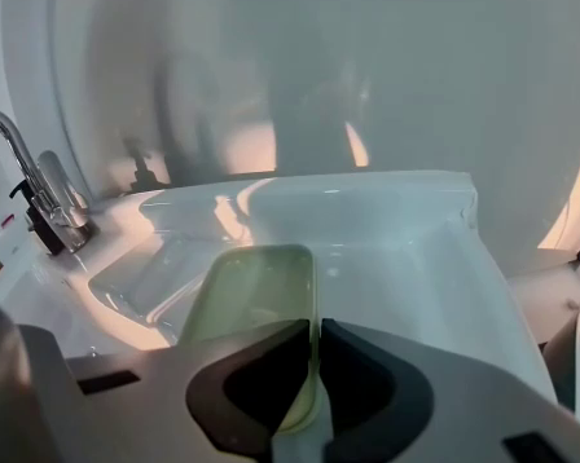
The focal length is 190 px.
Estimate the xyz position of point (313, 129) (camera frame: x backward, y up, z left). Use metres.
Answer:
(-0.250, 0.141, -0.030)

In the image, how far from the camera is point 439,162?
0.739 ft

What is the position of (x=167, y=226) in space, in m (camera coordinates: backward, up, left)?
(-0.207, 0.004, 0.137)

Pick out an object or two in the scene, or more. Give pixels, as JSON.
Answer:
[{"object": "pale green soap dish", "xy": [249, 294]}]

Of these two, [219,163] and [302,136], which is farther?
[219,163]

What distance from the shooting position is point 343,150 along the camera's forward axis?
25.6 cm

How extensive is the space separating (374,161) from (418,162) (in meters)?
0.067

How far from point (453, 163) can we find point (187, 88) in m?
0.423

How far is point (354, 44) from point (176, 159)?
0.338m

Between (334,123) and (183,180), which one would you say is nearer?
(334,123)

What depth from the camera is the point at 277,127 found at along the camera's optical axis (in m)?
0.261

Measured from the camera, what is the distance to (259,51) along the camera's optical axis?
0.659 ft

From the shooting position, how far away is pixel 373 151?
0.246 metres

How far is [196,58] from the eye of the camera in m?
0.220

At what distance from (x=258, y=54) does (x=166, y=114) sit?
189mm

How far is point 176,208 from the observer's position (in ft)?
0.646

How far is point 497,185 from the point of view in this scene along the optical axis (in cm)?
21.0

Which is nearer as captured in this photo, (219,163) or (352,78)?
(352,78)
